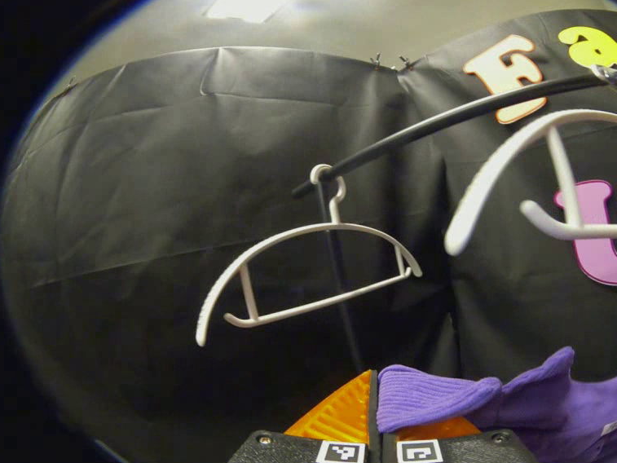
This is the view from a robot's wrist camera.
Q1. hey which is further back, the black rail @ (480, 108) or point (468, 161)
A1. Point (468, 161)

Q2. hey which is further back, point (202, 327) or point (458, 362)
A2. Point (458, 362)

Q3. hey which is further back, point (359, 98) or point (360, 240)
A3. Point (359, 98)

Q4. hey which is further back, point (318, 399) or point (357, 63)
A4. Point (357, 63)

